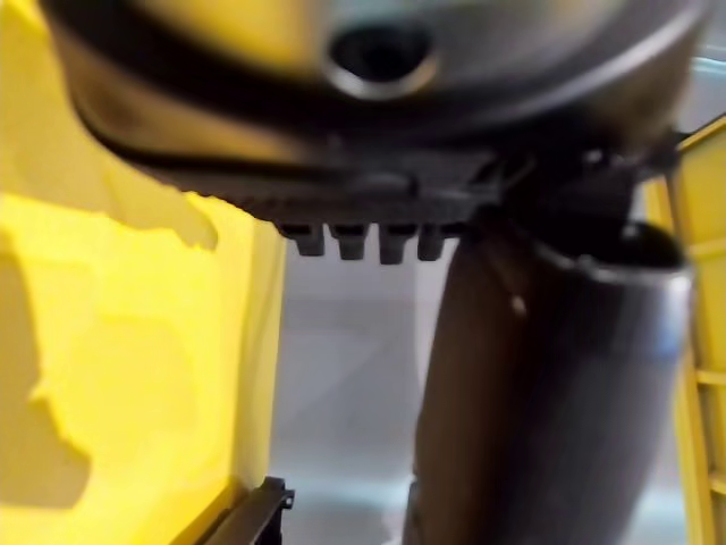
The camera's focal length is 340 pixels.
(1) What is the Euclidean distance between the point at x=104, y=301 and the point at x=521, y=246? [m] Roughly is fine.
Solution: 0.16 m
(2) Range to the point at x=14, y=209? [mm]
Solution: 99 mm
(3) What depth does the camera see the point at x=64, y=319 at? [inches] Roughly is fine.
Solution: 5 in
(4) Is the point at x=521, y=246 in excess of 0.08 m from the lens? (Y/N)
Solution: N
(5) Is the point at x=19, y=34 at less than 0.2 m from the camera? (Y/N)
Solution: Y
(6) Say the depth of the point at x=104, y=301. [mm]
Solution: 137 mm
